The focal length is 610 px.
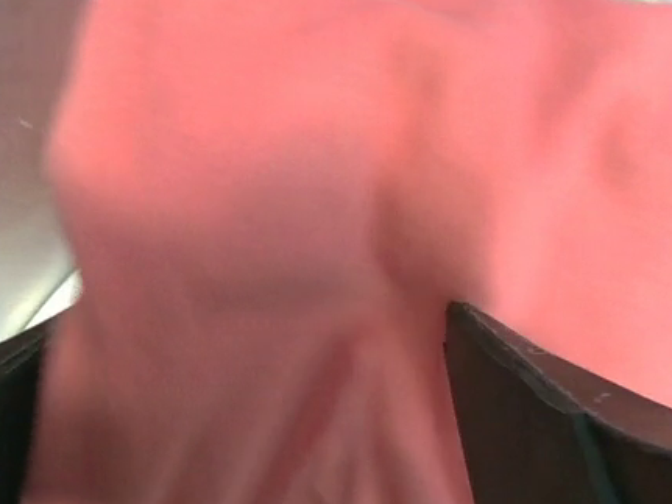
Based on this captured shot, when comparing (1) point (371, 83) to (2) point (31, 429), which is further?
(1) point (371, 83)

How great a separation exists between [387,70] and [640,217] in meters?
0.08

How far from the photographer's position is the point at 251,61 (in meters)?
0.13

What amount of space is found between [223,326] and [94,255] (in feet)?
0.10

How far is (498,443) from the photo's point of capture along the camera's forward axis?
0.11m

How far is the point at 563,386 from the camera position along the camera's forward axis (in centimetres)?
9.4

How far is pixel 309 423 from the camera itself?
0.13 metres

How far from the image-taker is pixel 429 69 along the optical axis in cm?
14.7

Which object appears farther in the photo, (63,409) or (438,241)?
(438,241)

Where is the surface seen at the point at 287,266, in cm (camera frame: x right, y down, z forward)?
(-1.0, 0.3, 12.9)

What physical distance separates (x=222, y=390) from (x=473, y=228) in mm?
66

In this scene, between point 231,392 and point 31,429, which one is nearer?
point 31,429

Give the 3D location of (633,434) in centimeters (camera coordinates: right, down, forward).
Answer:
(3.4, 2.1, 7.2)

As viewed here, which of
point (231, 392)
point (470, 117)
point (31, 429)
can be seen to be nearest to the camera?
point (31, 429)

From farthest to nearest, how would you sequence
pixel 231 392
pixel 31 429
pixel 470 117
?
pixel 470 117
pixel 231 392
pixel 31 429

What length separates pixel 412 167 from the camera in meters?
0.14

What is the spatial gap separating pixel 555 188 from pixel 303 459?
9.2cm

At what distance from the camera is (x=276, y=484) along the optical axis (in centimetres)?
13.3

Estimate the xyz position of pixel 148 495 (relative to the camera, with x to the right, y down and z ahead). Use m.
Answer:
(-0.037, 0.048, 0.120)

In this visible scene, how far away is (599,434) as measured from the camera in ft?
0.25

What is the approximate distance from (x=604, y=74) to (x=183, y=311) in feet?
0.43

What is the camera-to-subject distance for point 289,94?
0.433 ft

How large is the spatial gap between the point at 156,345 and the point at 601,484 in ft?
0.27
